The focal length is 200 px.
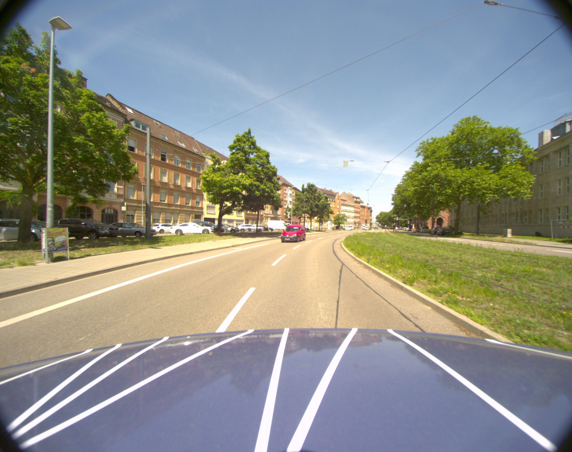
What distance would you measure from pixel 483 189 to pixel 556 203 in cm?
1131

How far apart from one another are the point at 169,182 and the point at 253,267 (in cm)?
3266

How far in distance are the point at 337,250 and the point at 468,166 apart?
27774mm

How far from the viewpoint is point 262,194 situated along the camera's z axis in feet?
81.2

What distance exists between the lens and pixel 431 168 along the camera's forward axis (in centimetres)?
2806

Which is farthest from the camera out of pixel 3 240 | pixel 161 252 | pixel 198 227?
pixel 198 227

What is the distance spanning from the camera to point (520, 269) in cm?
717

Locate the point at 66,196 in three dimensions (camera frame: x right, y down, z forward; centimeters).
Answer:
(-2442, -348, 2222)

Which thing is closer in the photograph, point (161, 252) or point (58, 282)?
point (58, 282)

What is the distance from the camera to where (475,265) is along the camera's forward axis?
763 centimetres

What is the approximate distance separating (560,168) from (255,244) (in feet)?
127

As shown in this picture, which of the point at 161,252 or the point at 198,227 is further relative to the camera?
the point at 198,227

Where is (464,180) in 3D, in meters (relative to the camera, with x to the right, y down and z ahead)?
(21.77, -5.89, 24.66)

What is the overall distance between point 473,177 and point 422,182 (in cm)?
568

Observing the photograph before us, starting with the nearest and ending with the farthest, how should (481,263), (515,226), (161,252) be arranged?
(481,263) → (161,252) → (515,226)

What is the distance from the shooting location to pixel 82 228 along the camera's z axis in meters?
14.7

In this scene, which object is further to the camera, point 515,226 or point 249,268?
point 515,226

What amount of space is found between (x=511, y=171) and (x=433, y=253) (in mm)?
24720

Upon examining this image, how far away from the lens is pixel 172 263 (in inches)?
354

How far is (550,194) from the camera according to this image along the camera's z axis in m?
26.2

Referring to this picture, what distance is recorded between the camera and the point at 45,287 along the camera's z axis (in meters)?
5.30

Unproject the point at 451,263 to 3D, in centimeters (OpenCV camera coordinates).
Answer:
(688, 149, 841)

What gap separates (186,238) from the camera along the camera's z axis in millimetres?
18523
